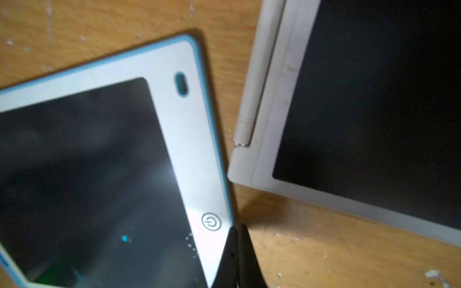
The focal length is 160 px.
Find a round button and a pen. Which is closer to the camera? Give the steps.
Round button: at (211, 221), depth ≈ 10.1 cm
Pen: at (257, 74), depth ≈ 7.1 cm
Depths: 7.1 < 10.1
Closer to the camera: pen
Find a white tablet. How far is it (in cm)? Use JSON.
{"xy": [269, 159], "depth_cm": 8.0}
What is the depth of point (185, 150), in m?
0.090
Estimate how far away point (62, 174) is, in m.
0.111
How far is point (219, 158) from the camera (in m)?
0.087
